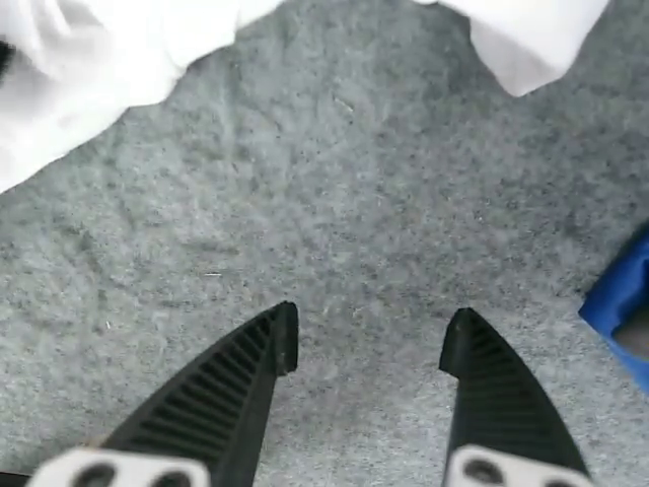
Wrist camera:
Need depth of point (561, 429) from the camera. Round it. About 3 inches.
Depth estimate for point (436, 186), please. Round it. Its depth is about 6 inches.
How far does point (100, 143) lie from the point of view of this shot? Round it. Roughly 7 inches.
Which of point (221, 25) and point (148, 306) is at the front, depth-wise? Point (221, 25) is nearer.
How far does the camera sit from point (512, 150)? Round it. It's roughly 6 inches from the lens.
dist point (561, 429) to point (512, 150)? Round it. roughly 4 inches
